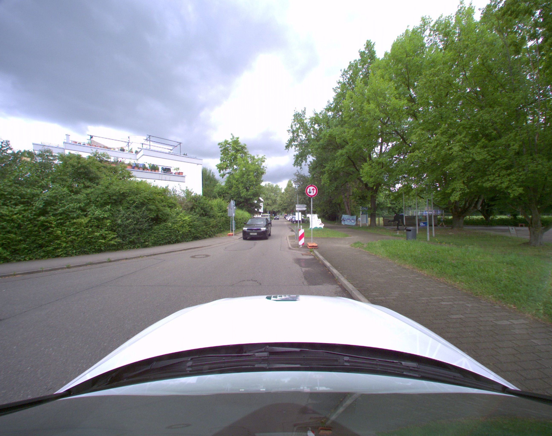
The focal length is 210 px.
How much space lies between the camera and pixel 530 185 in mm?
11101

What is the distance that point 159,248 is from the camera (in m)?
10.1

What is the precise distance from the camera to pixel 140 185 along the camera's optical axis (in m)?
10.8

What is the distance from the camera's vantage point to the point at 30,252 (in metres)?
7.20

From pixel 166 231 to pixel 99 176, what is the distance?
12.6 feet

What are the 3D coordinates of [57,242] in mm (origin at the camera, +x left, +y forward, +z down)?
(8238, 7653, 954)

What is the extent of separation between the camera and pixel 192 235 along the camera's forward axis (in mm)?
13487

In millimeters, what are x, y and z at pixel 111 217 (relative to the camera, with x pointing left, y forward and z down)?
(7491, 9195, 51)

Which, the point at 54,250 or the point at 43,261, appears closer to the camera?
the point at 43,261

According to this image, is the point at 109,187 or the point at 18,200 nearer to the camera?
the point at 18,200

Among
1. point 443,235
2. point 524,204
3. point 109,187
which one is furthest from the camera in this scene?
point 443,235

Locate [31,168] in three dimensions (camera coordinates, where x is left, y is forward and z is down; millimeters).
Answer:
(9514, 7900, -1843)

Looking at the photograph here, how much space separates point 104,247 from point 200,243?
448cm

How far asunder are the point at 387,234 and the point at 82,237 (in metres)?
20.6

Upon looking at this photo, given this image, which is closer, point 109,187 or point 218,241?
point 109,187

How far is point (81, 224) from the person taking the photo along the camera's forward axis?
8193 millimetres

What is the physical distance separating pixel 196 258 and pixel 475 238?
18.6 m

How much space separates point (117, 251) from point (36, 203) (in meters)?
3.04

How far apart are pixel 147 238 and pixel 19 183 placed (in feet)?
15.4

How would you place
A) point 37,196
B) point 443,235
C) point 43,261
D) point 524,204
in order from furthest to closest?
point 443,235
point 524,204
point 37,196
point 43,261

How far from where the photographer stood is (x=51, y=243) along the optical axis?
24.9 feet

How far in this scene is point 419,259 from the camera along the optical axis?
5470 millimetres

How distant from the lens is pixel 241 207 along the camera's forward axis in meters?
33.7
